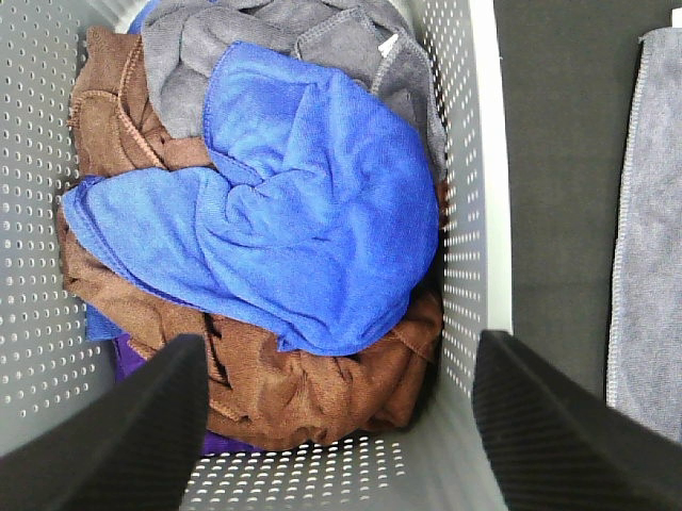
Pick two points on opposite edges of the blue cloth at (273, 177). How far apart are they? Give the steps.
Actual size: about 17.1 cm
Edges: (207, 310), (328, 68)
Apparent size = sqrt((328 - 207)^2 + (310 - 68)^2) = 271 px
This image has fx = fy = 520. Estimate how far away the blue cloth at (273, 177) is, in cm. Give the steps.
Depth = focal length * actual size / apparent size = 520 * 17.1 / 271 = 32.8 cm
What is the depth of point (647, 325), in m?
0.386
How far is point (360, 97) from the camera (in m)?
0.327
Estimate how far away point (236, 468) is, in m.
0.328
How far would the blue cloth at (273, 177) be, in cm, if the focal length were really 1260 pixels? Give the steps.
Depth = focal length * actual size / apparent size = 1260 * 17.1 / 271 = 79.5 cm
